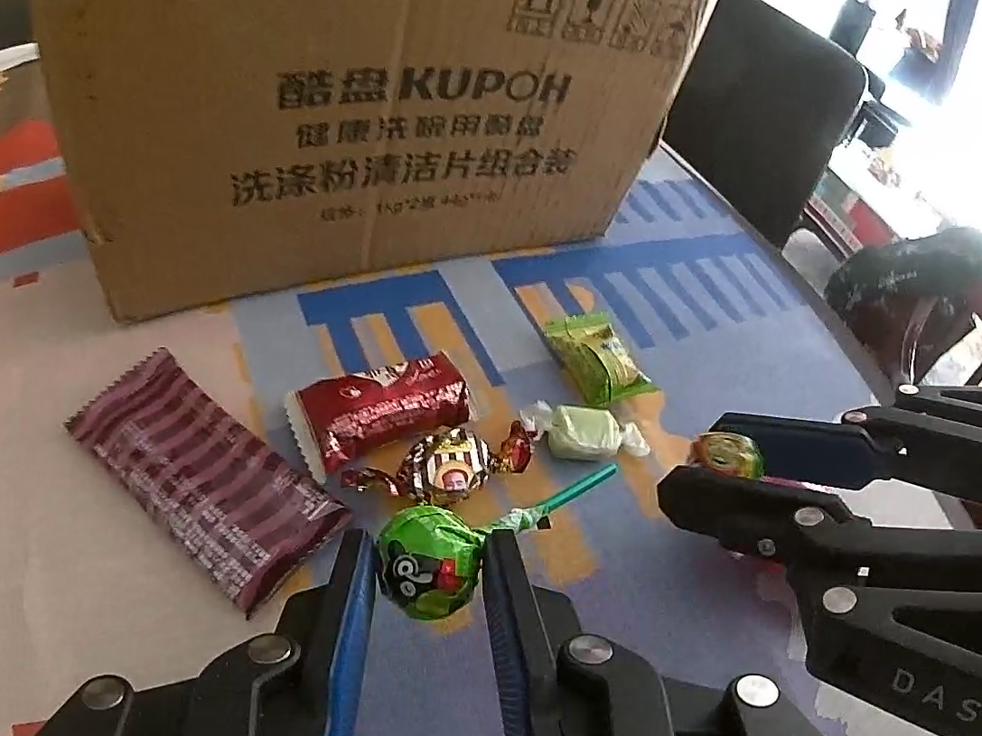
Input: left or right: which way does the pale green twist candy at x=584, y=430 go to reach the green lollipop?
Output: left
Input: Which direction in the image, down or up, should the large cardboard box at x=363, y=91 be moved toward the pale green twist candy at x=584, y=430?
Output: down
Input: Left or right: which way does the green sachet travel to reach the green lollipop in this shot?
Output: left
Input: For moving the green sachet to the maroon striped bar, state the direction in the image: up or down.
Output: down
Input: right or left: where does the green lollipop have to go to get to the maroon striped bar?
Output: left
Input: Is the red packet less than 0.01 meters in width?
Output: no
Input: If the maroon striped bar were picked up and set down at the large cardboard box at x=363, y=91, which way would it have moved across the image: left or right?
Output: right
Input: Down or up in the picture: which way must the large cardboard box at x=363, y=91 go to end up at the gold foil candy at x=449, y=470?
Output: down
